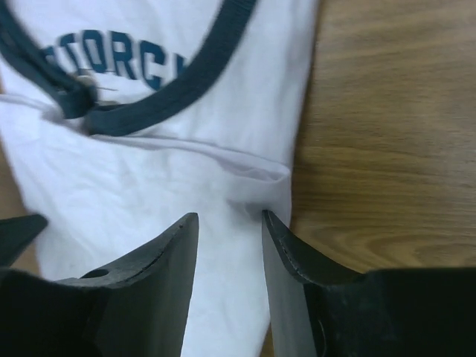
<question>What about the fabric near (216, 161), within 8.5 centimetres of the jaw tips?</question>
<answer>Yes</answer>
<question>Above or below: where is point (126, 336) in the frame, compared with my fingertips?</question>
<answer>Below</answer>
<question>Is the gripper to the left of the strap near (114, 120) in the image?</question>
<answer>No</answer>
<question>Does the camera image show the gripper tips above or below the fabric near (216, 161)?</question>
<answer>Below</answer>
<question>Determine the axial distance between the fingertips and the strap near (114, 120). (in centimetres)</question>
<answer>7.1</answer>
